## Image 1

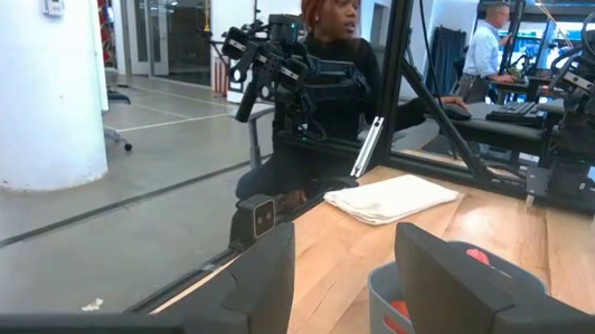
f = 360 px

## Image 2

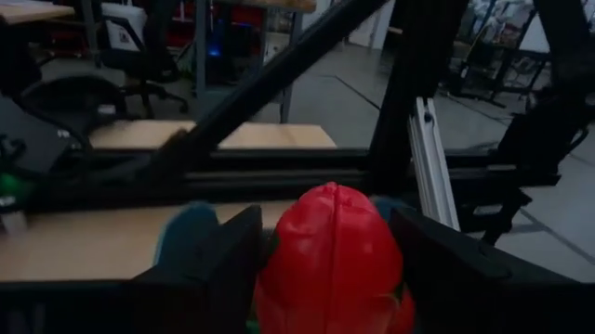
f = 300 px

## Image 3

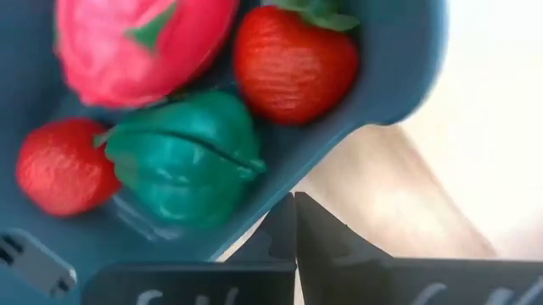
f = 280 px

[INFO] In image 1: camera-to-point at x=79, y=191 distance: 8.2 ft.
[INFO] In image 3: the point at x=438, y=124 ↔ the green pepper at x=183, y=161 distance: 0.3 ft.
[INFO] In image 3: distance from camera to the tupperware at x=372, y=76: 0.3 ft.
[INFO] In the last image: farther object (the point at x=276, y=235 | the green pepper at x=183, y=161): The green pepper at x=183, y=161.
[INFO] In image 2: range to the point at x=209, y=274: 0.2 ft.
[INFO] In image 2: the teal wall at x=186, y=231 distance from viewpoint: 0.5 ft.
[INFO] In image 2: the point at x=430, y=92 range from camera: 0.9 ft.
